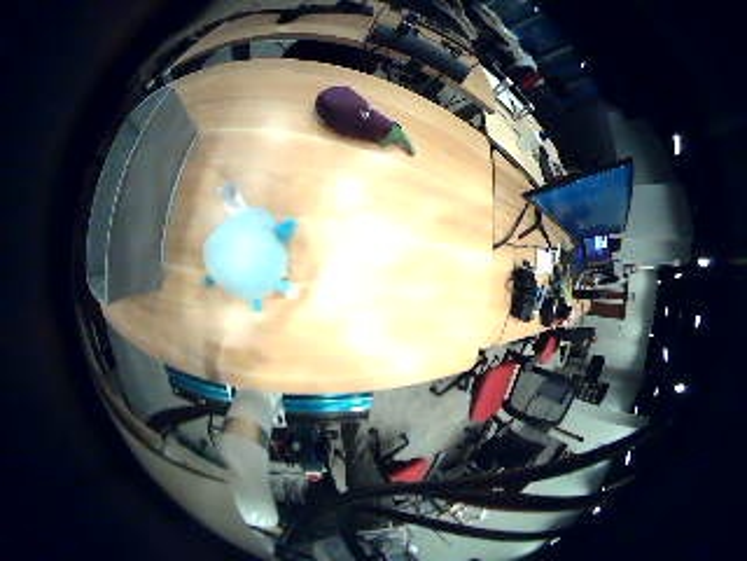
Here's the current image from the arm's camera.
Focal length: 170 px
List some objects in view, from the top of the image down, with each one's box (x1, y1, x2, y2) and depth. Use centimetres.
- purple eggplant: [315, 86, 413, 154], 23.2 cm
- light blue plush toy: [203, 201, 296, 311], 17.0 cm
- red office chair: [469, 351, 525, 423], 85.7 cm

